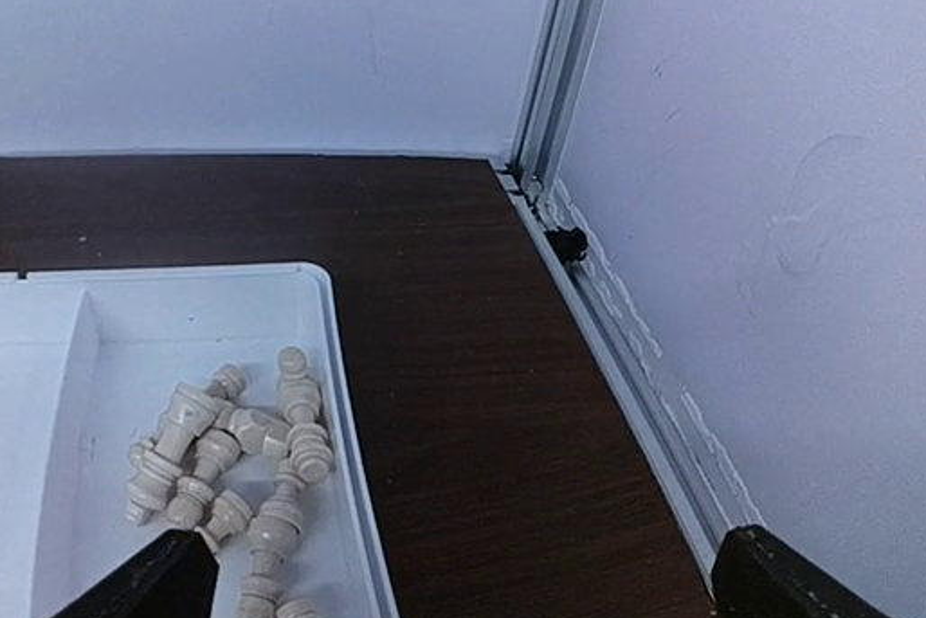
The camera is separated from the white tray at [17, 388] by 209 millimetres.
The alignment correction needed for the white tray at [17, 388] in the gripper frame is 188 millimetres to the left and 51 millimetres down.
